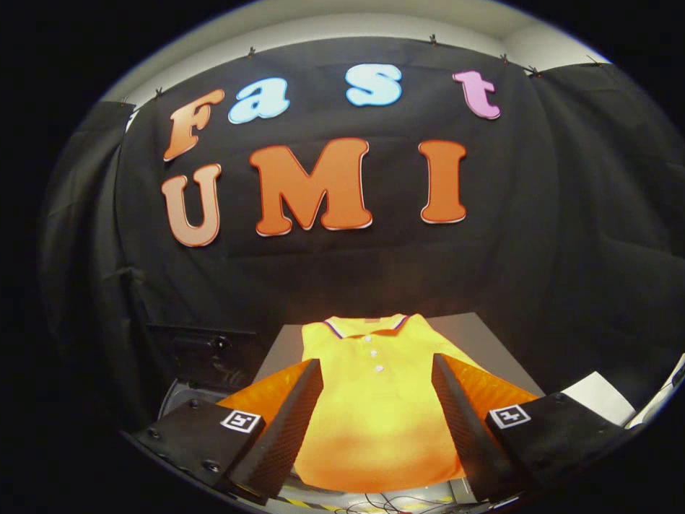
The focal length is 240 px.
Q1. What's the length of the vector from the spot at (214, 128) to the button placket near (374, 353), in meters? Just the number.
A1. 1.046

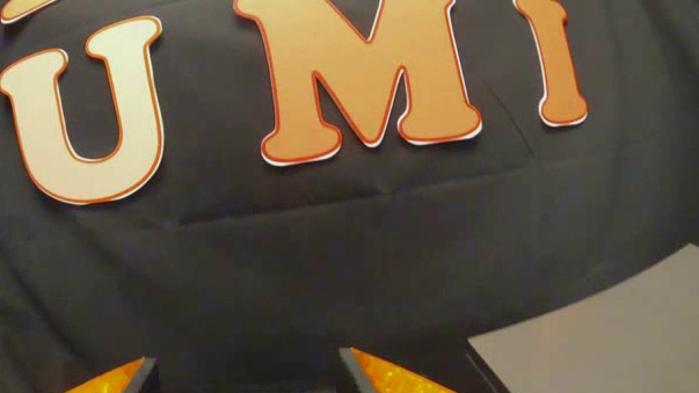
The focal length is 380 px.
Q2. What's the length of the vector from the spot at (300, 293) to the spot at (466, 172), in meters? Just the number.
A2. 0.379

